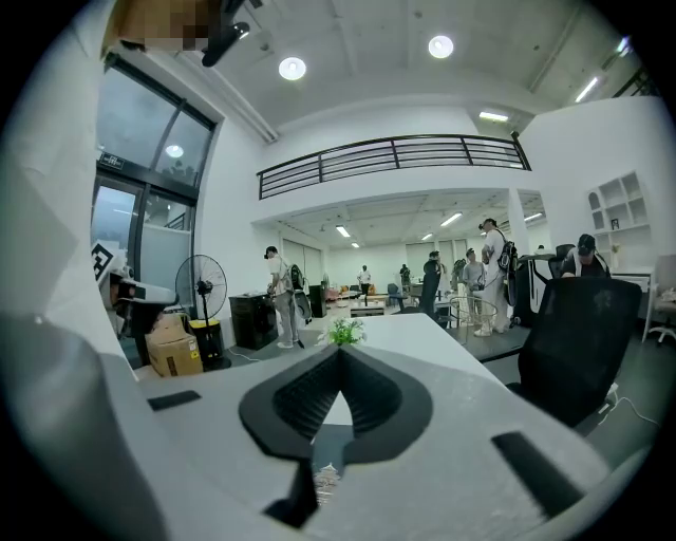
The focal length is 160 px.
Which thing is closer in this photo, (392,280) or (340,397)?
(340,397)

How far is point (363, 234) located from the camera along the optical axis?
5.47 m

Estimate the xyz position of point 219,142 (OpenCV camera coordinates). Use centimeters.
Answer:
(-246.8, -248.9, 224.7)

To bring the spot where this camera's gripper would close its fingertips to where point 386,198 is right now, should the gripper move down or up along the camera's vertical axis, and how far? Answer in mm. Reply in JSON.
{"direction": "up", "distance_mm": 1217}

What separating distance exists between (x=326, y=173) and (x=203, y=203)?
240.7 centimetres

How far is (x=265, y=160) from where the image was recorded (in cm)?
350.7

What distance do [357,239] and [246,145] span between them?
426.9 centimetres

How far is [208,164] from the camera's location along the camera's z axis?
86.85 inches

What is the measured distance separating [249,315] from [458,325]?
338.7 cm

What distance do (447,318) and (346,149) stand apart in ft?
12.63

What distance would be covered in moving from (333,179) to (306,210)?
2.660 ft

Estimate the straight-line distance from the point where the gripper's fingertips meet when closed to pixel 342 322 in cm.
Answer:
50.7

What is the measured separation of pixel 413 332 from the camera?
0.78 meters

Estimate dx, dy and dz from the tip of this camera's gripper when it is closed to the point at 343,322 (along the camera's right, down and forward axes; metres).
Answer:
(0.019, 0.171, 0.478)

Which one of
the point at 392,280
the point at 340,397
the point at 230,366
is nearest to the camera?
the point at 340,397

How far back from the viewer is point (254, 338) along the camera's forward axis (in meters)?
2.15

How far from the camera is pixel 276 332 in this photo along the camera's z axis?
263.1 cm

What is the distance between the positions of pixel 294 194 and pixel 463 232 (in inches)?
224.77

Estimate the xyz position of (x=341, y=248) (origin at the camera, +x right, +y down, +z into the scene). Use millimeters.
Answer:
(38, -600, 5983)

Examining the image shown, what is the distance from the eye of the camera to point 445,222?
3.97 meters

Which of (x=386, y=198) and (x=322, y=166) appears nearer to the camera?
(x=386, y=198)

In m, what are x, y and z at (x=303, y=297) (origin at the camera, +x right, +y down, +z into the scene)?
(-0.572, 0.509, 2.378)

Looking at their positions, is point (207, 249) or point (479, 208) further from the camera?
point (479, 208)

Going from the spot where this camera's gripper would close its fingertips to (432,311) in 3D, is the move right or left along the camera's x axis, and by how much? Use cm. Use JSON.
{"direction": "right", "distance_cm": 113.9}

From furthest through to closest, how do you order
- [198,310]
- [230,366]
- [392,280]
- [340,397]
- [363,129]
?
[392,280] → [363,129] → [198,310] → [230,366] → [340,397]

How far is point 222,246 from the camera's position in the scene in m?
2.48

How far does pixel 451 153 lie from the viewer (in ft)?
7.78
